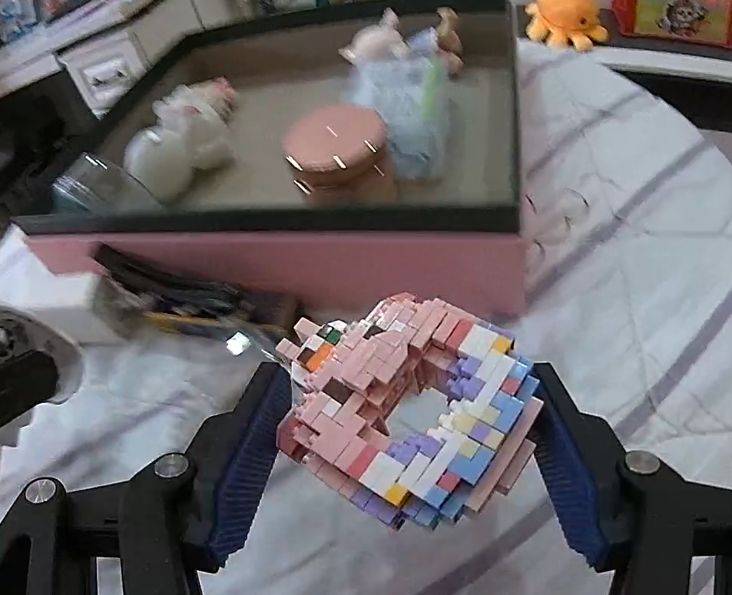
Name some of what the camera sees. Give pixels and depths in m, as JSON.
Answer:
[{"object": "pink round tin", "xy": [333, 157], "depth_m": 0.183}, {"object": "striped quilt", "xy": [643, 341], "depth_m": 0.161}]

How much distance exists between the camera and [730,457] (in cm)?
12.4

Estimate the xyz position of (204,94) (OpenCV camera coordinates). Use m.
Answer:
(-0.121, -0.146, 0.312)

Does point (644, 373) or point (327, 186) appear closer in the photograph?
point (644, 373)

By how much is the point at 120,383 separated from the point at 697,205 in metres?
0.30

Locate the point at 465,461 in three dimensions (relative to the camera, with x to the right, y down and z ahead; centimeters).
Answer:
(1.9, 3.2, 8.8)

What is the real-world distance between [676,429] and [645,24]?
1135mm

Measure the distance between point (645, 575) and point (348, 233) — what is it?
140 mm

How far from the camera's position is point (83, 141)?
27.2cm

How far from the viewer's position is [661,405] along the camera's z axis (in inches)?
5.68

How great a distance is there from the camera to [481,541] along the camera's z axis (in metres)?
0.14

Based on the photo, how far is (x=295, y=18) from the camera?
32.3 centimetres

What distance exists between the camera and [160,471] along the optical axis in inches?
3.00

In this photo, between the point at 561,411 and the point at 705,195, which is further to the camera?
the point at 705,195

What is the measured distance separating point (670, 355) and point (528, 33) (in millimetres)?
1023

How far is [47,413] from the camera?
0.21 metres

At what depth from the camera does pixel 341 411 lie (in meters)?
0.10

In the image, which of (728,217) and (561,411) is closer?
(561,411)
